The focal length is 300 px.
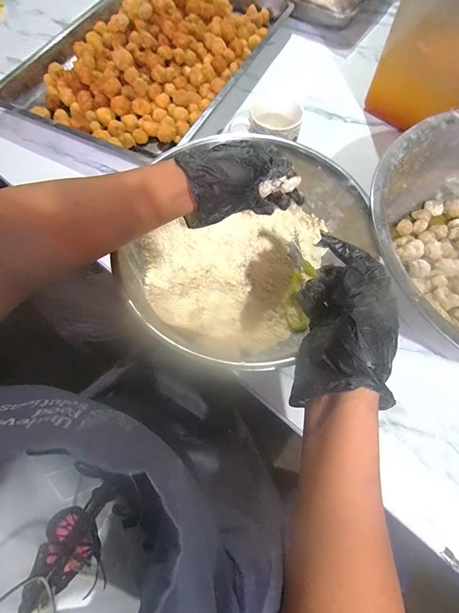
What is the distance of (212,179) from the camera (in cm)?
30.1

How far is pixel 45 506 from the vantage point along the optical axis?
177 millimetres

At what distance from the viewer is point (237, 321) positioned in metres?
0.399

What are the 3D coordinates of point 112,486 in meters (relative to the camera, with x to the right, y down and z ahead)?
(-0.083, 0.127, 0.211)

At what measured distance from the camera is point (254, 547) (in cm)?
32.7

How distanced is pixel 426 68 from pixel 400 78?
40 millimetres

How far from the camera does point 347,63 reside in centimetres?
69.6

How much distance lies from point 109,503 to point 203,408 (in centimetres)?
27.6

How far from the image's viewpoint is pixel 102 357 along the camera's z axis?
468mm

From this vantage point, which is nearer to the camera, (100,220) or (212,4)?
(100,220)

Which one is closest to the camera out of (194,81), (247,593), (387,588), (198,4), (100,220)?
(387,588)

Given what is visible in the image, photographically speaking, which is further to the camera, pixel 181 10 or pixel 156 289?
pixel 181 10

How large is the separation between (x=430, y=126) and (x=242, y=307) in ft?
1.204

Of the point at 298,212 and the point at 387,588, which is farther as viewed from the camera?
the point at 298,212

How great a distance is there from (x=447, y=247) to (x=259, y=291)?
307 mm

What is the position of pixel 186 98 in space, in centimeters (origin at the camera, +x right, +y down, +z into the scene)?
(-8.5, -40.6, 58.2)

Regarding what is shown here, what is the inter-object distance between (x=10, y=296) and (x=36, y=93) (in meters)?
0.589

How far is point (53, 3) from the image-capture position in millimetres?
864

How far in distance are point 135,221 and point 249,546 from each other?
364 mm

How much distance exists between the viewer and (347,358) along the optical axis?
0.224 m

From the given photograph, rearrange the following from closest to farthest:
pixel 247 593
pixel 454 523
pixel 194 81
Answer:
pixel 247 593 < pixel 454 523 < pixel 194 81

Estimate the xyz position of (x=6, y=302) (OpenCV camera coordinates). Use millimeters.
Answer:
(-193, -3, 257)

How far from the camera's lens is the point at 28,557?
0.517 feet
